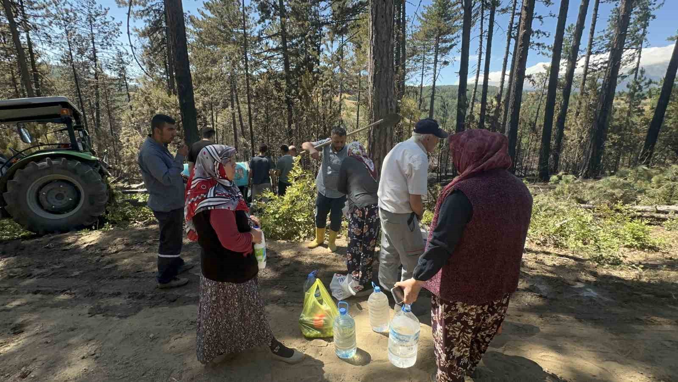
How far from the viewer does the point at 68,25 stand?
2081 cm

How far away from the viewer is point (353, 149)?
140 inches

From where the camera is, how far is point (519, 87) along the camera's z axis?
42.4ft

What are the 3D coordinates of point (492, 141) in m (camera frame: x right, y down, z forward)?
(0.85, -0.28, 1.67)

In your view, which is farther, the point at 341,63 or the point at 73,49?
the point at 73,49

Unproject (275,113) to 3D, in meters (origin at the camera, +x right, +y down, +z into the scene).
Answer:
(-3.92, -4.78, 18.50)

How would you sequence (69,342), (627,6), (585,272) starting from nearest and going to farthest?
(69,342) → (585,272) → (627,6)

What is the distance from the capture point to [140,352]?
2.67 m

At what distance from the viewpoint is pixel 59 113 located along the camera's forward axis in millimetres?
5996

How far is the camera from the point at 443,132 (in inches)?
112

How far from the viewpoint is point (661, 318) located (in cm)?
306

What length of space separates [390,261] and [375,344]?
794 millimetres

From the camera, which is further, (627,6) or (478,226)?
(627,6)

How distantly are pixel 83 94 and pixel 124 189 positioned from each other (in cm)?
2597

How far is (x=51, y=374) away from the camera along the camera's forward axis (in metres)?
2.42

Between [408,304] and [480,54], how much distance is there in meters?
26.6

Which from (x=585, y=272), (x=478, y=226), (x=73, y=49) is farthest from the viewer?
(x=73, y=49)

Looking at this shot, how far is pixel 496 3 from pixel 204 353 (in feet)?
67.0

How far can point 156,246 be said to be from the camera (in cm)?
523

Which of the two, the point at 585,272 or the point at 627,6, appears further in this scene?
the point at 627,6

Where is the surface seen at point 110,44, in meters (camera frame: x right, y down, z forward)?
(-18.09, -11.57, 23.86)

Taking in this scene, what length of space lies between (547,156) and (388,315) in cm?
1556

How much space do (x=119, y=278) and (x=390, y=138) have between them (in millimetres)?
4460
